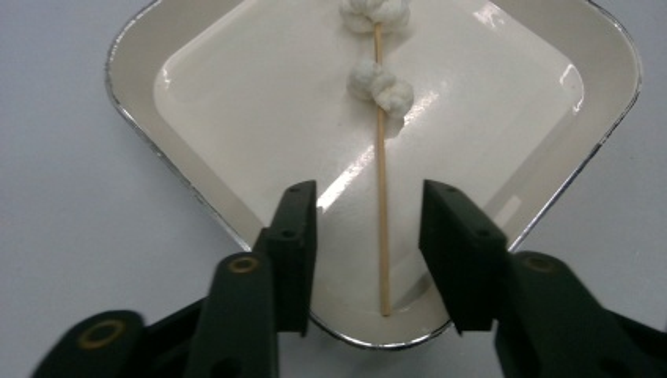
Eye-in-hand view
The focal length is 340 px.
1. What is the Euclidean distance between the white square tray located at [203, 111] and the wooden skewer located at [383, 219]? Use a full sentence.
The white square tray located at [203, 111] and the wooden skewer located at [383, 219] are 8.0 centimetres apart.
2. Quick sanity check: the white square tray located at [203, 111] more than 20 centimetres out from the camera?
nope
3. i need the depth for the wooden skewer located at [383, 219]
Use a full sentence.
The depth of the wooden skewer located at [383, 219] is 12.0 centimetres.
